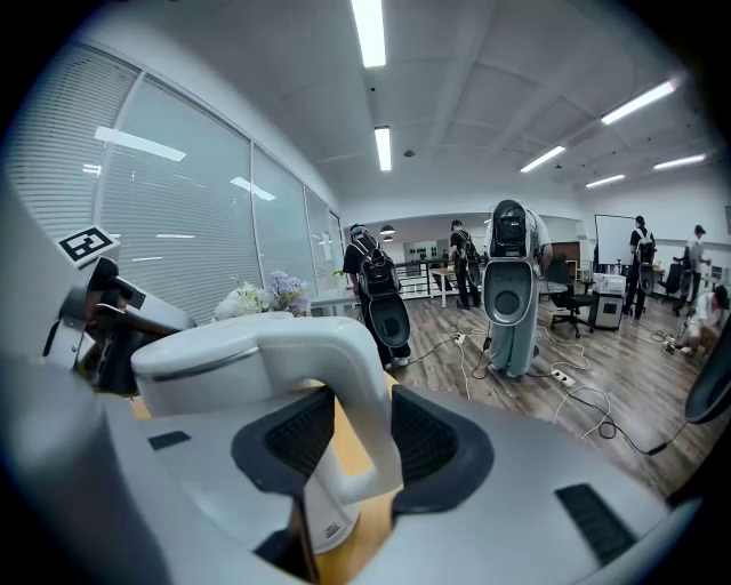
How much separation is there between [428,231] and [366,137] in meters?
2.86

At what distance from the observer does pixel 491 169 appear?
9.705 ft

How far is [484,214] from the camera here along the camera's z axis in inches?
135.80

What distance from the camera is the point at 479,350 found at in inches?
63.48

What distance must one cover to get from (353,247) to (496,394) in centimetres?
166.1

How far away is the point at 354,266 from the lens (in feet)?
4.93

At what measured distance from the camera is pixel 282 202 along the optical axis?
5.012 ft

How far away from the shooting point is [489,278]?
3.351ft

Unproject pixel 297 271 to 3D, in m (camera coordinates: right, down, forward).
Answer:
(-0.752, -0.284, 1.802)

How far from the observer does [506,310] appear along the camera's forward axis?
975 mm

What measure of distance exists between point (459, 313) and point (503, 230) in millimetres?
2068

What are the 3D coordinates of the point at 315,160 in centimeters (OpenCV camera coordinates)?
(-81.6, -221.5, 230.9)

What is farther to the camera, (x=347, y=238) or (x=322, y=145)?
(x=347, y=238)

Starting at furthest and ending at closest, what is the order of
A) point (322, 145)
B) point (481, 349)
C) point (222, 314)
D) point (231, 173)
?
point (322, 145) > point (481, 349) > point (231, 173) > point (222, 314)

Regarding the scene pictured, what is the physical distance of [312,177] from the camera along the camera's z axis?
2.21 meters

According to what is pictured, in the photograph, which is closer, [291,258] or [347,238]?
[291,258]

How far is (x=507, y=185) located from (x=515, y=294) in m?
4.12

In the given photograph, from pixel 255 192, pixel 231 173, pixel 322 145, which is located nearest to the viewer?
pixel 231 173

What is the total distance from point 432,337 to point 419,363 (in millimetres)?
608

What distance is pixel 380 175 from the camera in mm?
3409

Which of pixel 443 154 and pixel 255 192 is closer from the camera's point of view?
pixel 255 192

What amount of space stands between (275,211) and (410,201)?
3141 mm

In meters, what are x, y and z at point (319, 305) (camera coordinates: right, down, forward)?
(-0.502, 0.089, 1.803)
